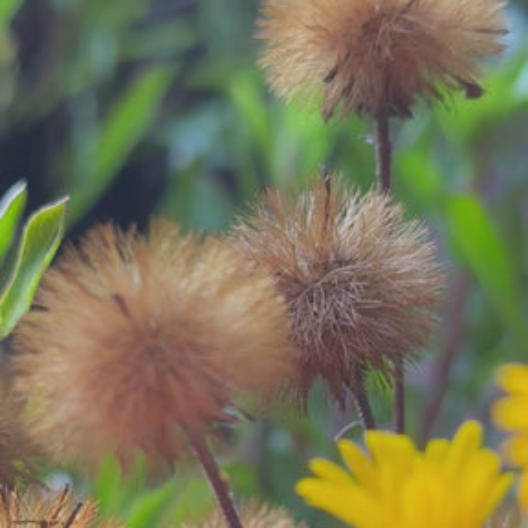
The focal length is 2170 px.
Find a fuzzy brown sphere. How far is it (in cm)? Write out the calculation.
Position in the image: (143, 345)
Endpoints: (22, 396), (268, 286)
Apparent size = sqrt((268 - 22)**2 + (396 - 286)**2) = 269 px
Real size ~ 2.6 cm
Depth = focal length * real size / apparent size = 2170 * 2.6 / 269 = 21.0 cm
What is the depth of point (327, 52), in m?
0.245
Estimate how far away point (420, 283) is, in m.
0.232
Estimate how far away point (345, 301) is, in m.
0.228
